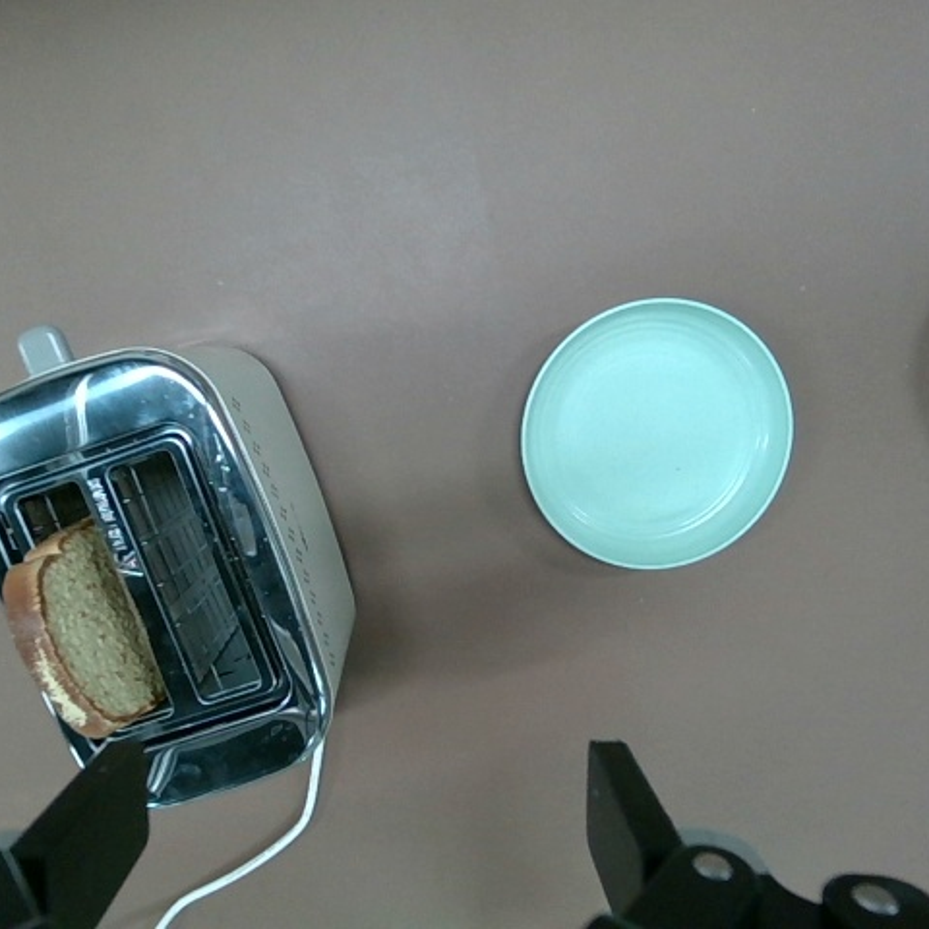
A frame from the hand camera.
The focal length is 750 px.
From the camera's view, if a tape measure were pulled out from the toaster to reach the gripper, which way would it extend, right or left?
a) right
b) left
a) right
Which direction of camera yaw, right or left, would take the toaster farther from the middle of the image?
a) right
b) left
a) right
